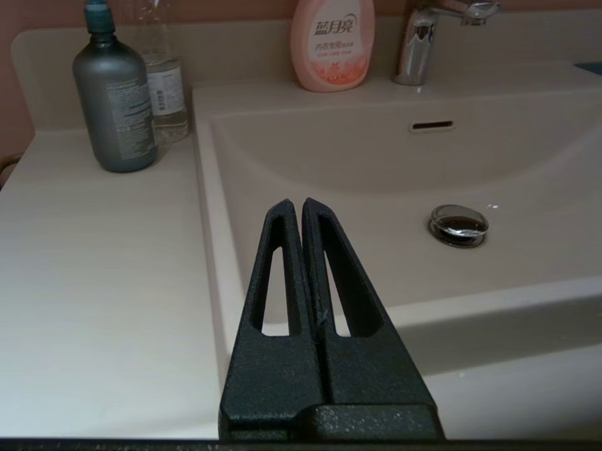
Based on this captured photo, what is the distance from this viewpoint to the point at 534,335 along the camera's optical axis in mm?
289

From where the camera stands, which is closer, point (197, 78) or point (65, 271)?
point (65, 271)

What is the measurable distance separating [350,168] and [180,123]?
9.21 inches

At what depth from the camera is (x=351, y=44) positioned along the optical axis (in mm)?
534

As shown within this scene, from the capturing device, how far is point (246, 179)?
494 millimetres

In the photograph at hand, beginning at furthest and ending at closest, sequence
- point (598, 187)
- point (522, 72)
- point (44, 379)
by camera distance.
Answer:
point (522, 72), point (598, 187), point (44, 379)

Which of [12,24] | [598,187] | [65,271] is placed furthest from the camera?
[598,187]

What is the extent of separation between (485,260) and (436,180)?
0.153 metres

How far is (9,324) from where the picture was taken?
29.6 cm

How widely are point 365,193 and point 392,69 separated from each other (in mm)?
194

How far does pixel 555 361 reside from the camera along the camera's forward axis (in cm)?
30.2

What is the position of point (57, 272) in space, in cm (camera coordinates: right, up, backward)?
(-21.4, -4.1, -34.1)

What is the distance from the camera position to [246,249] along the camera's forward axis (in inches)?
14.67

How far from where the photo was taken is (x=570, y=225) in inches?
20.79

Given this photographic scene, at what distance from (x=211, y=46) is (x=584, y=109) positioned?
52.0 cm

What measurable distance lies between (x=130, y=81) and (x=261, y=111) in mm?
155

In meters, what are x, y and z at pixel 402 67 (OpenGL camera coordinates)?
(0.139, 0.220, -0.588)

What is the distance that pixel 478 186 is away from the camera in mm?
607

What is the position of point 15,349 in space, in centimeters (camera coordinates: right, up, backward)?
(-20.9, -9.1, -28.0)

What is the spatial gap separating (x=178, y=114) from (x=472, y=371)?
0.440m

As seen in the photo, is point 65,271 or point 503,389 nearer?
point 503,389

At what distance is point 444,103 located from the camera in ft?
1.837
